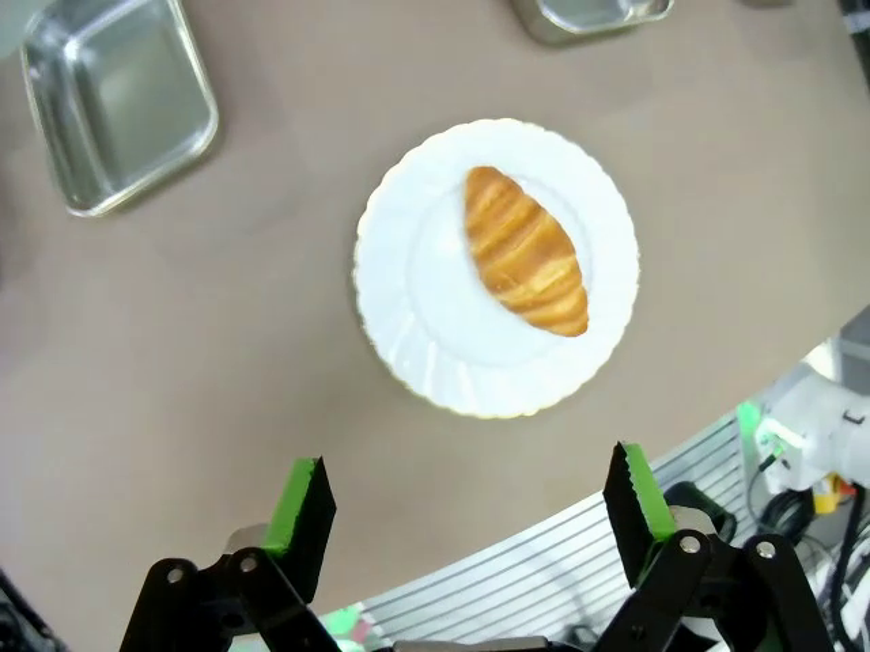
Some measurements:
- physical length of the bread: 0.12 m
